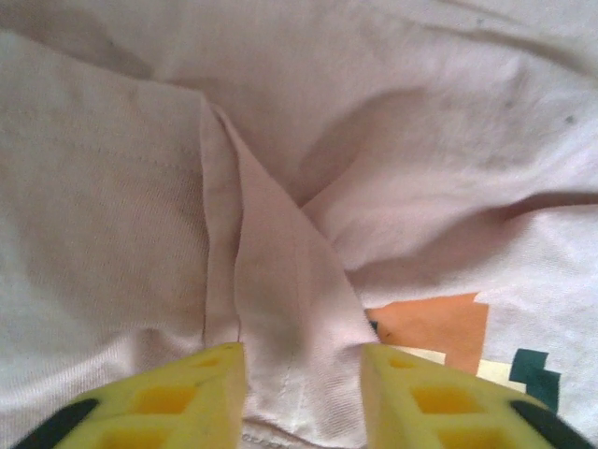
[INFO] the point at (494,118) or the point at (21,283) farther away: the point at (494,118)
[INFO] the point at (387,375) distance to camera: 7.4 centimeters
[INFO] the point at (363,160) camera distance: 13.3 centimeters
